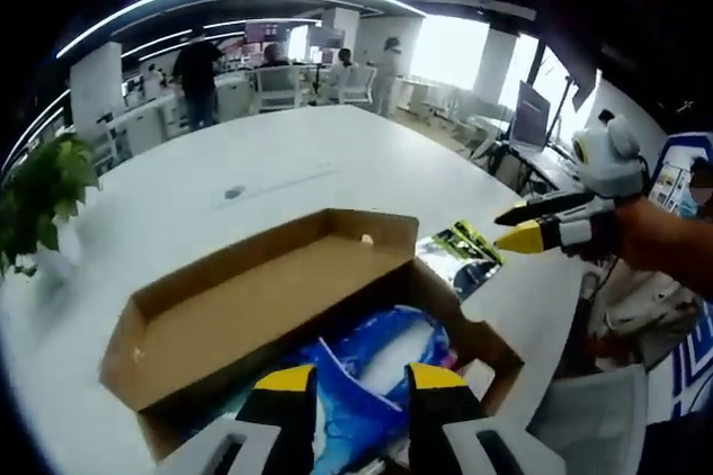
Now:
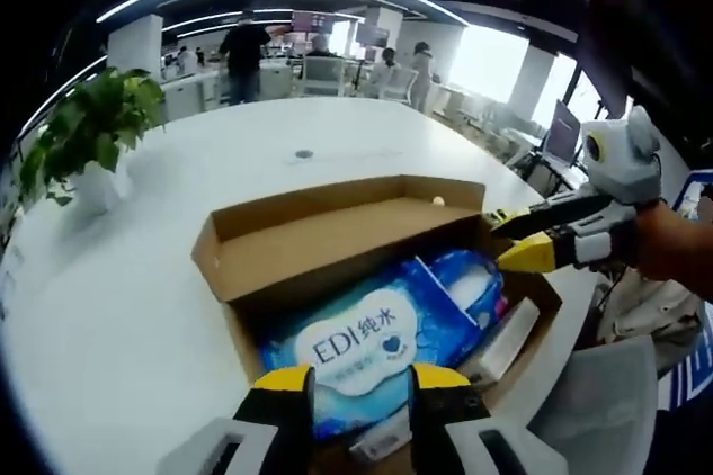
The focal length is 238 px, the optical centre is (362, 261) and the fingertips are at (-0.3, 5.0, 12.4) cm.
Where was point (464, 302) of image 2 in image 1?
[387, 382]
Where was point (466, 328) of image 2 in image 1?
[386, 415]
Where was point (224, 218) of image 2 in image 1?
[146, 298]
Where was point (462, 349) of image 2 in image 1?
[382, 436]
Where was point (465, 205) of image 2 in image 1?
[398, 244]
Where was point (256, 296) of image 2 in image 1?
[168, 399]
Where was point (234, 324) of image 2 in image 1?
[148, 434]
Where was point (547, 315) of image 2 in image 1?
[506, 378]
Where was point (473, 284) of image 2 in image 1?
[409, 346]
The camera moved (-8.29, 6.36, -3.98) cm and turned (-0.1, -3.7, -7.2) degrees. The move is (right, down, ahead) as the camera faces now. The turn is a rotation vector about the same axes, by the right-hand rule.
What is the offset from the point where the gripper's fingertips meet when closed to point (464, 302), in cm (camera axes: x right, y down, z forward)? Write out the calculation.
Match in image 1: (387, 382)
Lens distortion: too large to triangulate
Depth ≈ 23.2 cm
Right of the camera ≈ 10.7 cm
Down from the camera ≈ 4.3 cm
Offset = (right, down, depth) − fingertips = (10.7, 4.3, 23.2) − (-0.3, 5.0, 12.4) = (11.0, -0.7, 10.8) cm
Between the fingers? no
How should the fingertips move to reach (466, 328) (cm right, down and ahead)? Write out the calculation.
Match in image 1: (386, 415)
Lens distortion: too large to triangulate
Depth ≈ 20.3 cm
Right of the camera ≈ 9.8 cm
Down from the camera ≈ 6.3 cm
Offset = (right, down, depth) − fingertips = (9.8, 6.3, 20.3) − (-0.3, 5.0, 12.4) = (10.1, 1.3, 7.9) cm
Between the fingers? no
